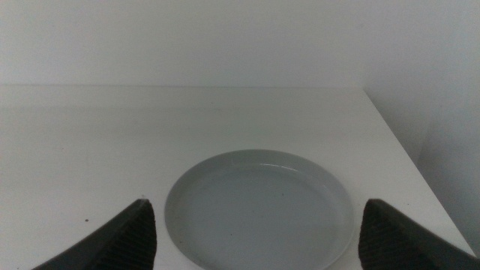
fingertips to the grey bowl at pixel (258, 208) under 22 inches? (yes/no)
Yes

